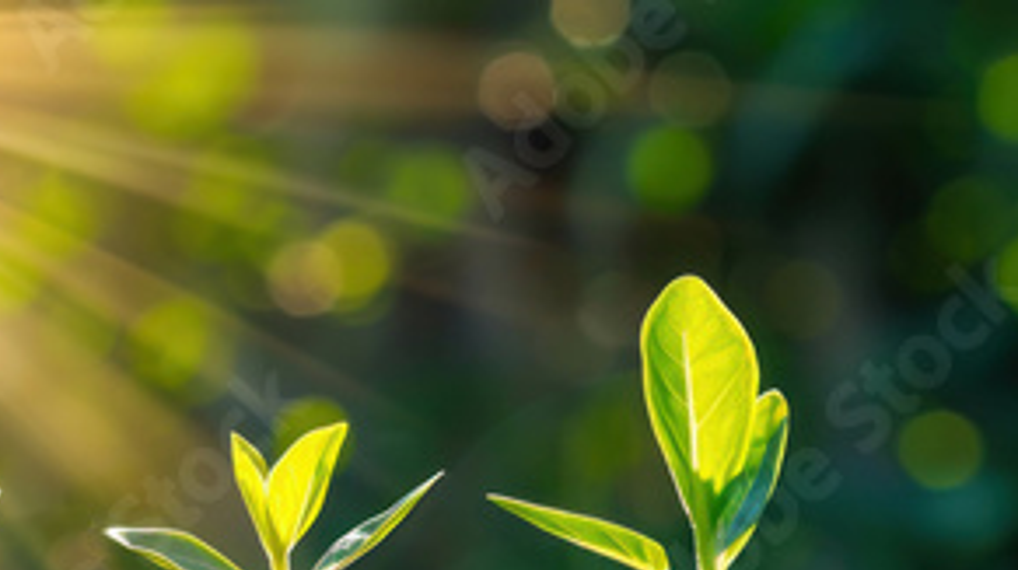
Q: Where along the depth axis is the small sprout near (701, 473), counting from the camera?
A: About 14.4 in
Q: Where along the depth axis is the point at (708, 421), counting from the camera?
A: About 14.4 in
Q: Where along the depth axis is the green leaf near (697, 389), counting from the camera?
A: About 14.4 in
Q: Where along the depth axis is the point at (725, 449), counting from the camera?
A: About 14.4 in
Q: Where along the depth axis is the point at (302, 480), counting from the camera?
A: About 14.4 in
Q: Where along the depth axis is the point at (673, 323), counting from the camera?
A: About 14.2 in
